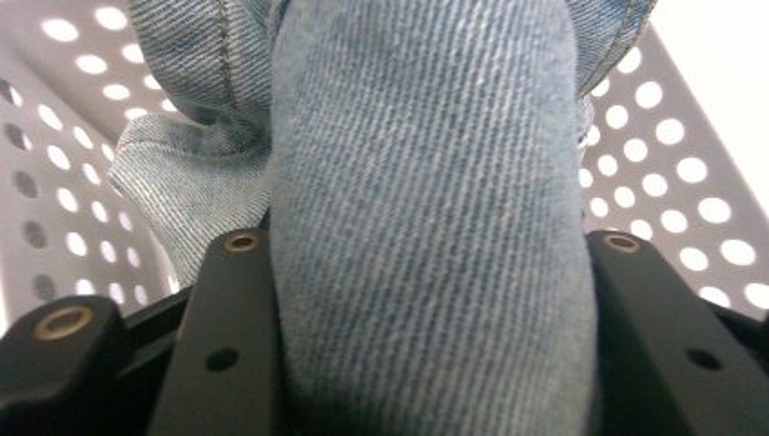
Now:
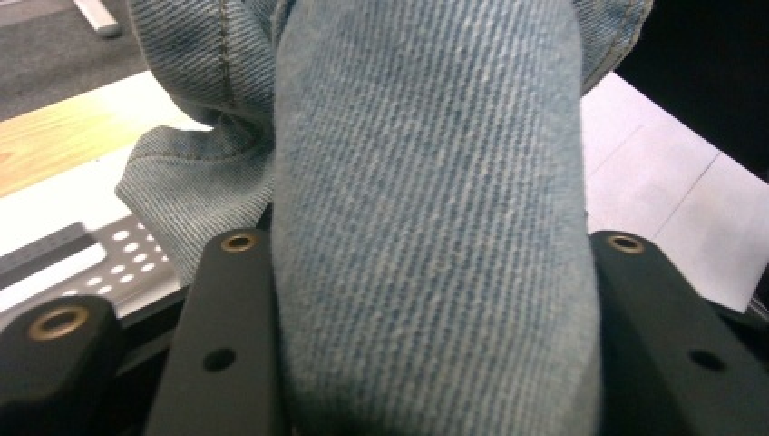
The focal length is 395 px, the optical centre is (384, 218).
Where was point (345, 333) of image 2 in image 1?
moved
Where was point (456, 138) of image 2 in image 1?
moved
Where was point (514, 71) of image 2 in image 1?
moved
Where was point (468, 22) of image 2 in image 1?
moved
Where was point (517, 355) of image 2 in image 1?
moved
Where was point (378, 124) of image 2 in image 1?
moved
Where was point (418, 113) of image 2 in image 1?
moved
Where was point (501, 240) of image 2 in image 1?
moved
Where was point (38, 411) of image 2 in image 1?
on the gripper
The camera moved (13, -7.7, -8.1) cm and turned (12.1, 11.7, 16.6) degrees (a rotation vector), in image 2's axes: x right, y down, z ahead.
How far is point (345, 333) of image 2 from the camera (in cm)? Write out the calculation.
Match in image 1: it moved, so can't triangulate
Depth: about 5.9 cm
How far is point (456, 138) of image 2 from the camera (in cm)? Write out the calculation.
Match in image 1: it moved, so can't triangulate
Depth: about 6.0 cm
